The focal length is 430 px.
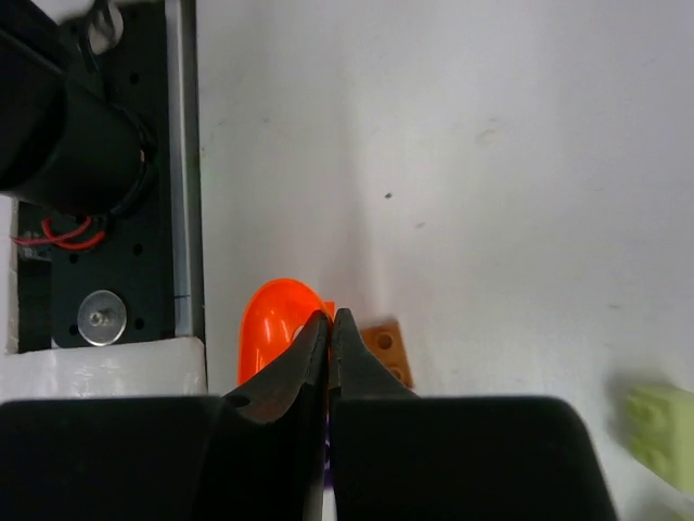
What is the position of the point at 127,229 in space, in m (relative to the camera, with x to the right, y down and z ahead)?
(-0.121, -0.019, 0.233)

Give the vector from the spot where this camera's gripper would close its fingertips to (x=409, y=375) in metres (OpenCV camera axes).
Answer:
(0.033, 0.033, 0.052)

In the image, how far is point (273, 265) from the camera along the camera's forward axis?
0.223 metres

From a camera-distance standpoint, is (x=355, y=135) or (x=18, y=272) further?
(x=18, y=272)

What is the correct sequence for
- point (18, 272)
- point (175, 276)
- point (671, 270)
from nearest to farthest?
point (671, 270), point (175, 276), point (18, 272)

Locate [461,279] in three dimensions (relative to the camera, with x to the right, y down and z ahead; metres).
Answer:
(0.053, 0.008, 0.204)

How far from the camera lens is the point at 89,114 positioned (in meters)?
0.191

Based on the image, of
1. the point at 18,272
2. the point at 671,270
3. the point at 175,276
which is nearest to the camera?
the point at 671,270

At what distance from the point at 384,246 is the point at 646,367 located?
0.128 metres

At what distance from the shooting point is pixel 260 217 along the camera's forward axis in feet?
0.747

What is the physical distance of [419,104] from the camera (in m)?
0.218

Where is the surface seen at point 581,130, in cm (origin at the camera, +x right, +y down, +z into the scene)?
(11.0, -6.3, 20.1)

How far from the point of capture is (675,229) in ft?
0.619

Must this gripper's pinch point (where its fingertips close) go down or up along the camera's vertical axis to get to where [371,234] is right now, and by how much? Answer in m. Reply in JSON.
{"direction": "up", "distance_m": 0.034}

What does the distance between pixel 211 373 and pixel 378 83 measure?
0.575 feet

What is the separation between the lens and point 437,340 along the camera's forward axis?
0.203 metres

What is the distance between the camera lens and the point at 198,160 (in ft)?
0.798

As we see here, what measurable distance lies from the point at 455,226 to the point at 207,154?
0.141 metres

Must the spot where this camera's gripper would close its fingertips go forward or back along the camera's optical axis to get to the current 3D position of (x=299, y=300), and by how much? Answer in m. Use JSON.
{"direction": "forward", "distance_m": 0.026}

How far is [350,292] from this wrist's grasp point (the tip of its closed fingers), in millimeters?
65

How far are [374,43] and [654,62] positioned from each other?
13.4 cm

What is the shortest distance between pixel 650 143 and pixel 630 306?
0.248ft

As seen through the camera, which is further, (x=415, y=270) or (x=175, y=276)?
(x=175, y=276)

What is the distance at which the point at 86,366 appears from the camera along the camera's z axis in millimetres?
236

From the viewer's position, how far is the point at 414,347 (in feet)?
0.672

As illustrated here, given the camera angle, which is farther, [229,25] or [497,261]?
[229,25]

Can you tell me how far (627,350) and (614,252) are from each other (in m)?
0.044
